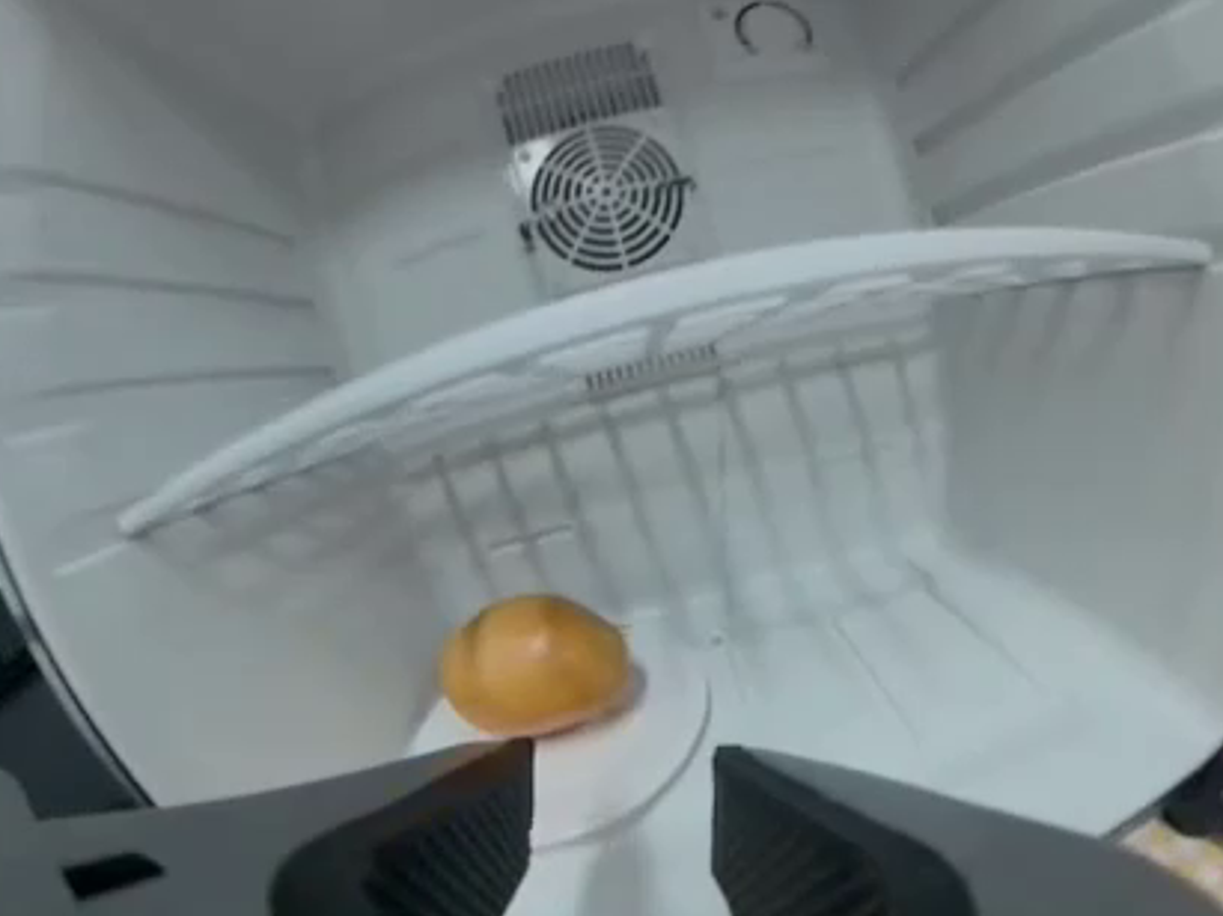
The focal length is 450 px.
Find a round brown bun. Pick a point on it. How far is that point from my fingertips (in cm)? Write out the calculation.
Where the fingertips would meet: pixel (598, 730), depth ~ 10.7 cm
Round brown bun: pixel (534, 664), depth ~ 17.9 cm
Ahead = object depth - fingertip depth = 17.9 - 10.7 = 7.2 cm
Right of the fingertips ~ -3.1 cm
Down from the fingertips ~ 0.7 cm
Total distance = sqrt(ahead**2 + right**2 + down**2) = sqrt(7.2**2 + (-3.1)**2 + 0.7**2) = 7.9 cm
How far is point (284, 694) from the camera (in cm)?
15.4
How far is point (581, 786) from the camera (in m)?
0.181
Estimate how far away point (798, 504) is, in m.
0.271
